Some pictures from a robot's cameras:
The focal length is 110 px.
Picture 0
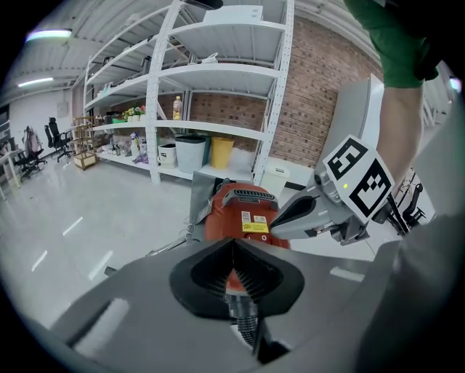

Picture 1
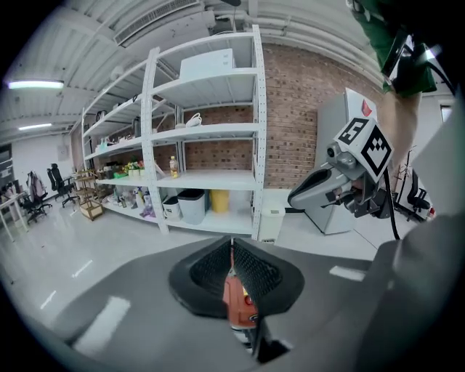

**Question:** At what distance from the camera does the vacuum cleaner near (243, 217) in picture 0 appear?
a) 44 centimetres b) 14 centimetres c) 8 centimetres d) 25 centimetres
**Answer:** d) 25 centimetres

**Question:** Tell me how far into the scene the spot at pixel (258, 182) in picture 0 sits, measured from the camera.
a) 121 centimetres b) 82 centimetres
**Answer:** b) 82 centimetres

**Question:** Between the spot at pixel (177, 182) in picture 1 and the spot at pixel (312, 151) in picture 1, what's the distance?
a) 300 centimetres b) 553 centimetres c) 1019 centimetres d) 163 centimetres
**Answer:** d) 163 centimetres

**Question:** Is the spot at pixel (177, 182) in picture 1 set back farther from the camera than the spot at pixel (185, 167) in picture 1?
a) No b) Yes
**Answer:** a) No

